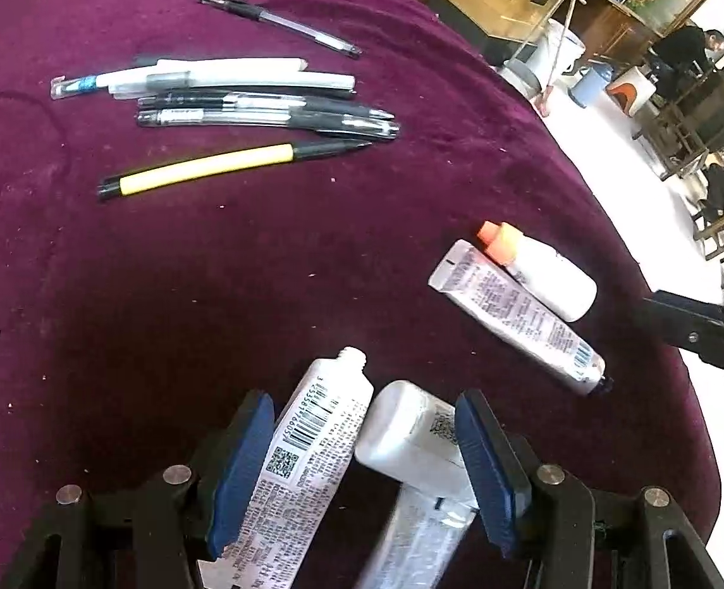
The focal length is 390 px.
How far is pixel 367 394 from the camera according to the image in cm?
13.7

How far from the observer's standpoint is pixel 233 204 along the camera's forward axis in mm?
169

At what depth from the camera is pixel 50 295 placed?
0.411ft

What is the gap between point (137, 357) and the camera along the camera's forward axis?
5.15 inches

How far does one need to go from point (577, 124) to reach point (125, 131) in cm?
245.6

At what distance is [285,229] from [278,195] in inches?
0.76

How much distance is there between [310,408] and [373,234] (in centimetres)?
9.1

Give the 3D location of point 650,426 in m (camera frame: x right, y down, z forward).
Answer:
(0.194, 0.088, 0.197)

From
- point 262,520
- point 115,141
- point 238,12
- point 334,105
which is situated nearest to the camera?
point 262,520

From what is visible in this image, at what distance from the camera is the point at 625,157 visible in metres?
2.052

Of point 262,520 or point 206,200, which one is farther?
point 206,200

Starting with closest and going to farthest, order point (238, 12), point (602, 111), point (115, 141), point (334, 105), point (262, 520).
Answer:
point (262, 520)
point (115, 141)
point (334, 105)
point (238, 12)
point (602, 111)

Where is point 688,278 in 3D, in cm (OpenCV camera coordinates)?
(209.2, -11.7, 184.0)

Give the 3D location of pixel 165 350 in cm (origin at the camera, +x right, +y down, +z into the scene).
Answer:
(-7.6, 2.1, 13.6)

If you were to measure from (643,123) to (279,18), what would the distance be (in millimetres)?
3528

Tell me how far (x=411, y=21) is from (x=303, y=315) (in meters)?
0.278

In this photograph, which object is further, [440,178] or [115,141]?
[440,178]

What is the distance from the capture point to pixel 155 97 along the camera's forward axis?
0.559ft

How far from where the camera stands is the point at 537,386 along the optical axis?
0.589 ft

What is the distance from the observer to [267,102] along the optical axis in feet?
0.618

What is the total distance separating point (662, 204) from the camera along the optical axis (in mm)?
2039

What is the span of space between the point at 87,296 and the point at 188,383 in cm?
5.8

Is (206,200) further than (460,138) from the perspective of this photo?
No
